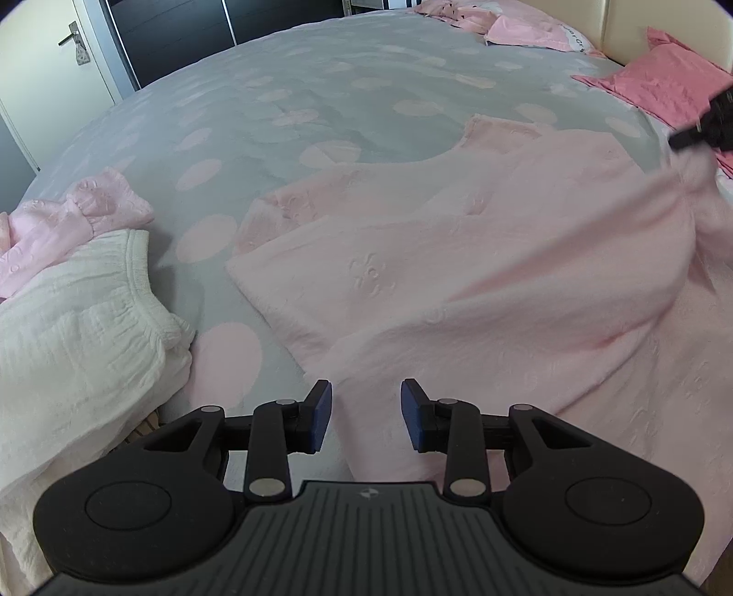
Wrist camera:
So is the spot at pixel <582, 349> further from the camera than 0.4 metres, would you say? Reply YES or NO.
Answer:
NO
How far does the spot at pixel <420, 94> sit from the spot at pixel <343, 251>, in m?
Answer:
0.408 metres
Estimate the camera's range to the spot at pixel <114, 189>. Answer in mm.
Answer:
271 millimetres
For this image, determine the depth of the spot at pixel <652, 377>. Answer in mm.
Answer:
186 millimetres
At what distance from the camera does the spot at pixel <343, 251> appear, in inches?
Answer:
9.0 inches
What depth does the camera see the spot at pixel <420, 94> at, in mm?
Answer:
477 millimetres
